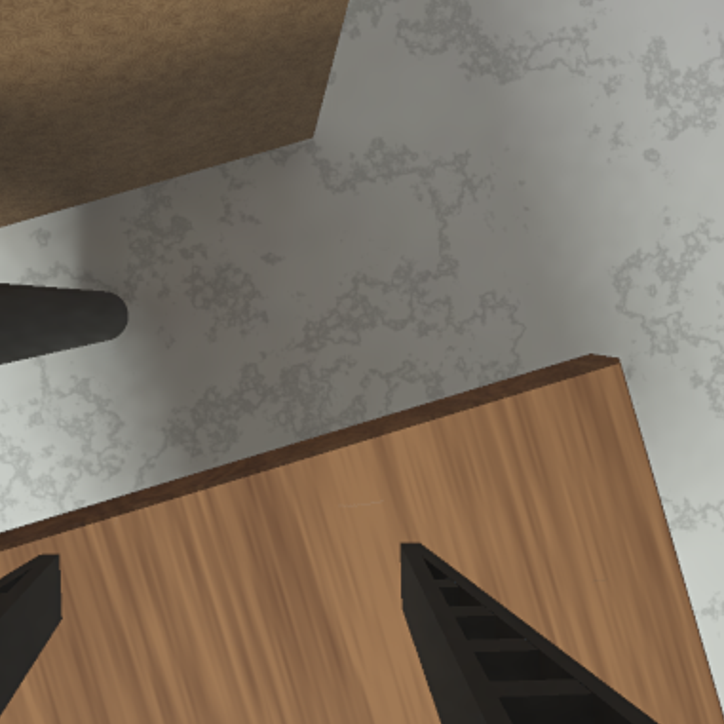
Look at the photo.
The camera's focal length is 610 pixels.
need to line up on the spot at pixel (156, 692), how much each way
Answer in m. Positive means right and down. (-0.048, 0.123)
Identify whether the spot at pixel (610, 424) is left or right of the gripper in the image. right
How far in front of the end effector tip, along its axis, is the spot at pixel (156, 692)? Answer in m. 0.146
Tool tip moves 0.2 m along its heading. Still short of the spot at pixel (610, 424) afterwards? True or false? false
